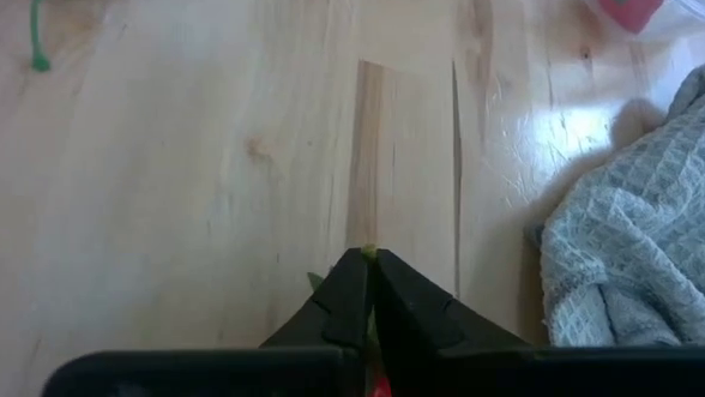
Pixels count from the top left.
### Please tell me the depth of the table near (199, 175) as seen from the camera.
0.120 m

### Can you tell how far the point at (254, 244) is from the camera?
0.121 m

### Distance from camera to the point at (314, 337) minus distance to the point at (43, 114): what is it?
-0.047 m

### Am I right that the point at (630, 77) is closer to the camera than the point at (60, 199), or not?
no

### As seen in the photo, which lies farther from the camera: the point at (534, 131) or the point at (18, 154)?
the point at (534, 131)

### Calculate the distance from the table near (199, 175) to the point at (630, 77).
0.230 m

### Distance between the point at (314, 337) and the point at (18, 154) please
0.102 m

